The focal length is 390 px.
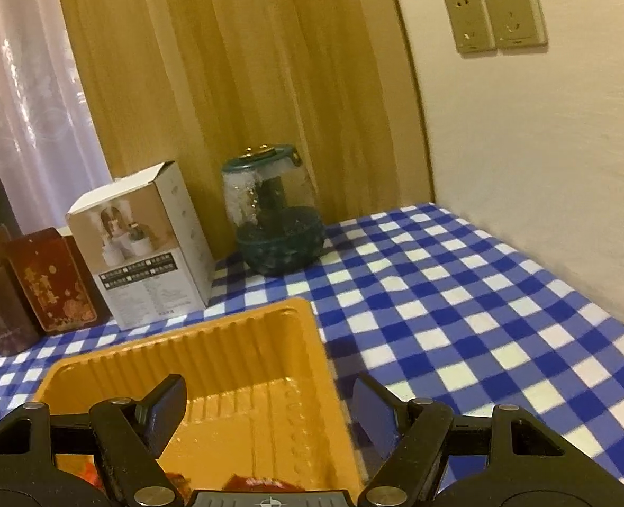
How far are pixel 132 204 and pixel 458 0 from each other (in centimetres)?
48.7

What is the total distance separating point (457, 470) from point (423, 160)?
0.552 meters

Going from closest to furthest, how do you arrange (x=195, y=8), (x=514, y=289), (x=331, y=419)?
1. (x=331, y=419)
2. (x=514, y=289)
3. (x=195, y=8)

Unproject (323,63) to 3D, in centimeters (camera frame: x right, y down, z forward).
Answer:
(2.3, -29.7, 56.9)

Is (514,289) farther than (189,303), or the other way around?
(189,303)

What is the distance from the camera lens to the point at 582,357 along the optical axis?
0.282m

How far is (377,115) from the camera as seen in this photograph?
2.024 feet

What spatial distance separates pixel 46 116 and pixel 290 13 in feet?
3.923

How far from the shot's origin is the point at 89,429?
75 millimetres

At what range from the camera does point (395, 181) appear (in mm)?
665

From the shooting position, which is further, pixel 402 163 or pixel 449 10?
pixel 402 163

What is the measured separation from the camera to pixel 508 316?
36.3 cm

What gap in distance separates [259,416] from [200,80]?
47.5cm

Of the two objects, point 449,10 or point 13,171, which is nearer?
point 449,10

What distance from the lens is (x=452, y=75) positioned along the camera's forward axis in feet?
1.647

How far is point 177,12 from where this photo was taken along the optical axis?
1.608 feet

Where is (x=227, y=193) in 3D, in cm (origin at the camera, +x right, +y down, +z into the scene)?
(-11.1, -8.1, 51.6)

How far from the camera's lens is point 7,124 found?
117.1cm

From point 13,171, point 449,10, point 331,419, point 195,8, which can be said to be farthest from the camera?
point 13,171

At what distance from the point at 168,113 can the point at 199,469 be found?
49.0cm

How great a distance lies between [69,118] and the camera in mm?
1242

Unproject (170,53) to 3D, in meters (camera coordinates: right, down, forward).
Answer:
(-0.203, -0.305, 0.513)

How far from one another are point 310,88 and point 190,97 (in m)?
0.184
